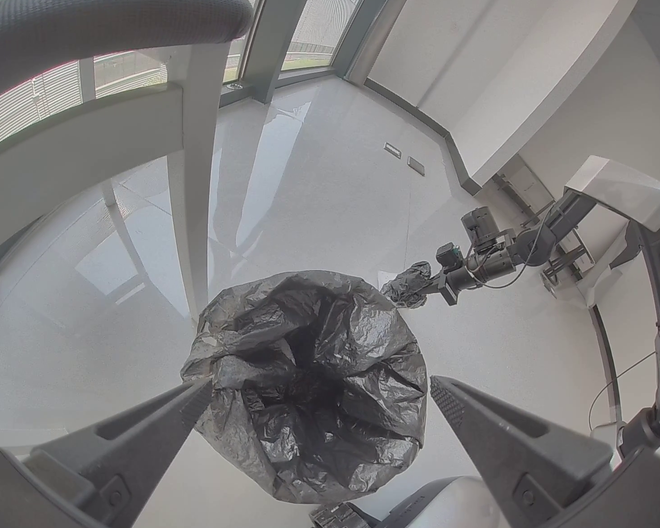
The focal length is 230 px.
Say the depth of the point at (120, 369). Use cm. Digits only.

27.8

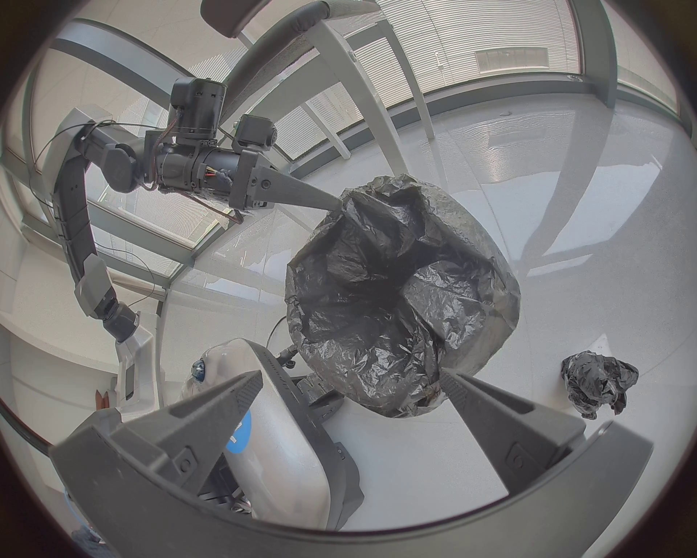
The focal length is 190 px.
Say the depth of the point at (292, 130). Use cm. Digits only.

65.7

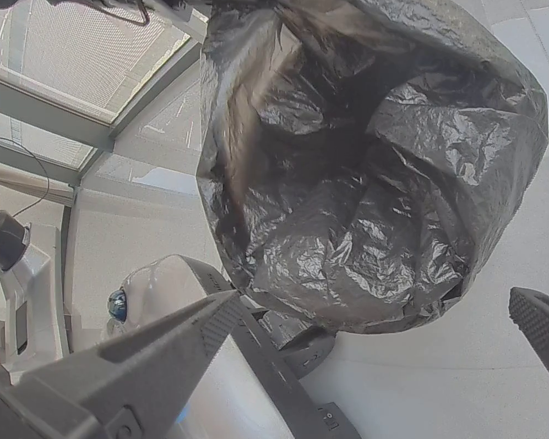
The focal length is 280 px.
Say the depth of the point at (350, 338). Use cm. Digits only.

44.0

